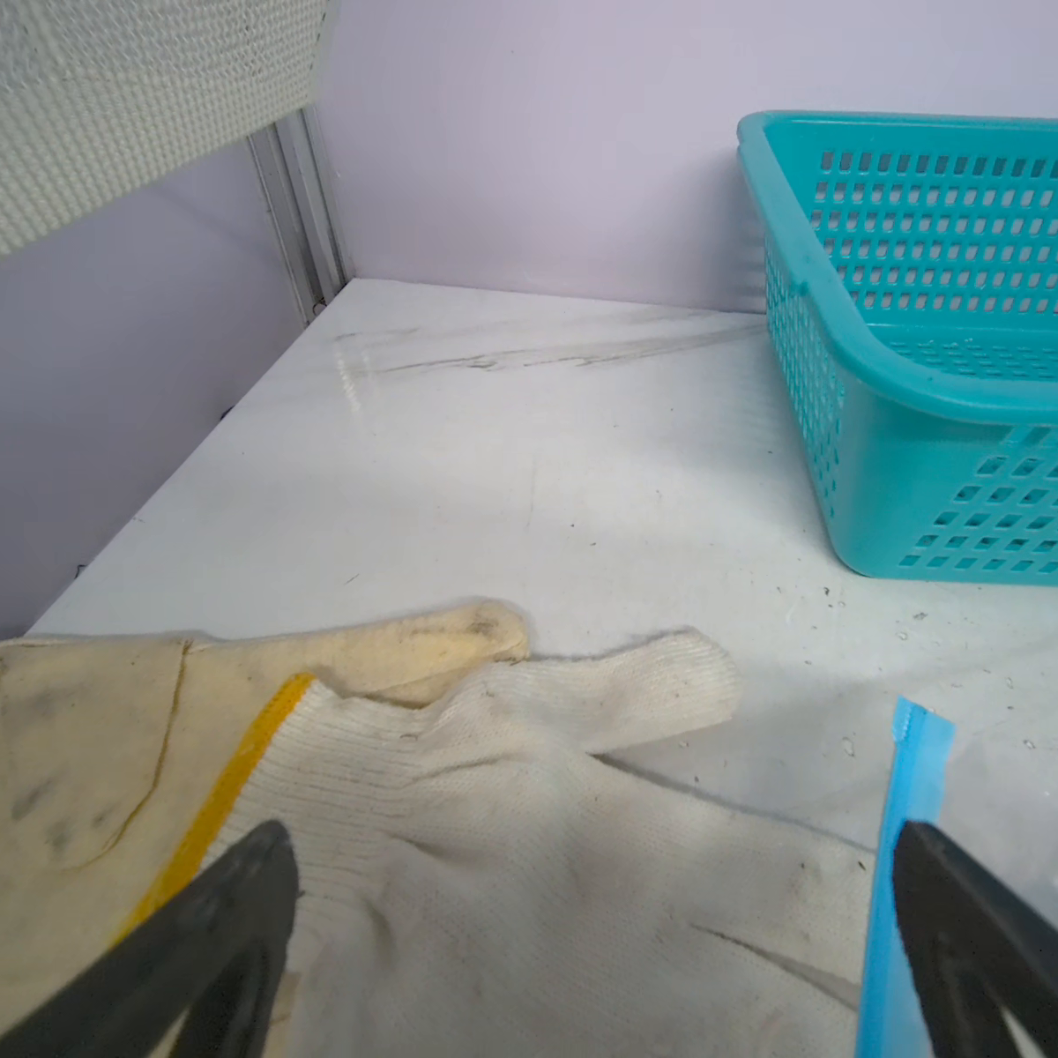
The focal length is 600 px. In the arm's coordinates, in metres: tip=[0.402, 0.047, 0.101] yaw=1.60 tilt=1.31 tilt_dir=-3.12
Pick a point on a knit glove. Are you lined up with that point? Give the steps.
Knit glove: at (502, 805)
Going straight down, the gripper lands at: (594, 993)
Offset right in the picture ≈ -0.024 m
Offset up in the picture ≈ 0.037 m
Picture right, in the arm's axes = (cos(yaw), sin(yaw)) = (cos(1.60), sin(1.60)) = (-0.029, 1.000)
Picture up, in the arm's axes = (-sin(yaw), cos(yaw)) = (-1.000, -0.029)
Move = offset right × picture right + offset up × picture up = -0.024 × (-0.029, 1.000) + 0.037 × (-1.000, -0.029) = (-0.036, -0.025) m
Target = tip + move = (0.402, 0.047) + (-0.036, -0.025) = (0.366, 0.022) m
Distance to move = √((-0.036)² + (-0.025)²) = 0.044 m
Lined up (within 0.02 m)? 0.044 ≥ 0.02, so no
